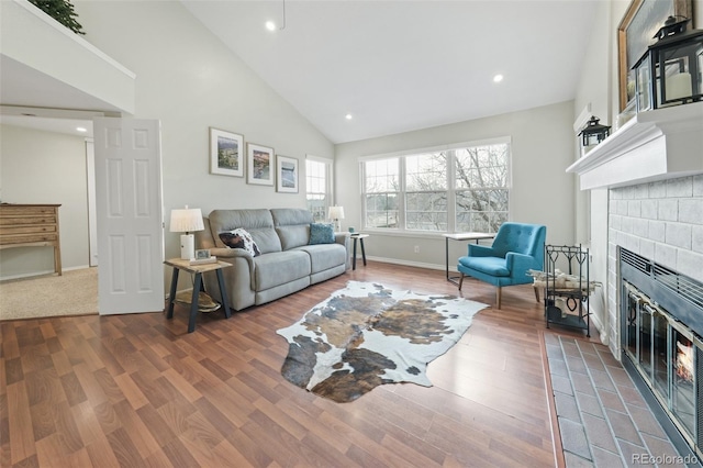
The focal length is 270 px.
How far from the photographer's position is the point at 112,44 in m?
2.87

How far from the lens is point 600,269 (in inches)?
91.8

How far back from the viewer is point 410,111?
4430 mm

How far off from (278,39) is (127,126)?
2.11m

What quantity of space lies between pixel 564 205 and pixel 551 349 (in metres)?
2.52

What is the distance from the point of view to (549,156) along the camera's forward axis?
3760mm

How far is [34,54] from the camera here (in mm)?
1952

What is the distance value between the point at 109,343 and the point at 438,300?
3.16 meters

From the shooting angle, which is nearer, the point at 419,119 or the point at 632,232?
the point at 632,232

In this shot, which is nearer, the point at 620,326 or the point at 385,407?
the point at 385,407

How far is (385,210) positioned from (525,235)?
8.63ft

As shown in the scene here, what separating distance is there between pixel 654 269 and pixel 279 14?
412cm

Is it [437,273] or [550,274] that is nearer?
[550,274]

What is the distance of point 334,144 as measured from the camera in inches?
233

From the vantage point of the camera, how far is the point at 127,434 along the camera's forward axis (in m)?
1.32

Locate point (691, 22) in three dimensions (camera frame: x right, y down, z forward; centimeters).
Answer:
(157, -98, 124)

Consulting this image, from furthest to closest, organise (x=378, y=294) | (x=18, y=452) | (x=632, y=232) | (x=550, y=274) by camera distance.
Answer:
(x=378, y=294) → (x=550, y=274) → (x=632, y=232) → (x=18, y=452)

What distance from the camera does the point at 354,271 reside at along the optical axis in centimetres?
466

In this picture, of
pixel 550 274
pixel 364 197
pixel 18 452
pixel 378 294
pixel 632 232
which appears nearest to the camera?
pixel 18 452

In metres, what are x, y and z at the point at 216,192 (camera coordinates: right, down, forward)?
(-1.92, -0.59, 3.85)

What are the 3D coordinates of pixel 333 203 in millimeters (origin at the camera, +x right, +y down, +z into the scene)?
(-405, -674, 6020)

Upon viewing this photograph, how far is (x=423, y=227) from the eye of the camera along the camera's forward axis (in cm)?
499

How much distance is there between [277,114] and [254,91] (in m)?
0.51
